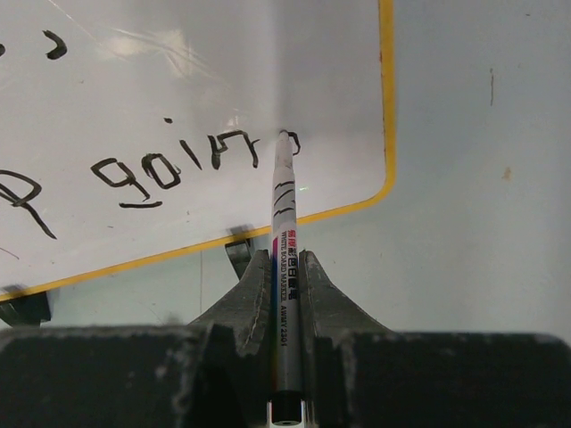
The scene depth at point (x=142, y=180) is 20 cm.
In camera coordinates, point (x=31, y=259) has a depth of 23 cm.
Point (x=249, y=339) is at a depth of 7 cm.
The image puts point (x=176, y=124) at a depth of 18 cm.
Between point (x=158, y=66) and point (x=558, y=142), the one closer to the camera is point (x=158, y=66).
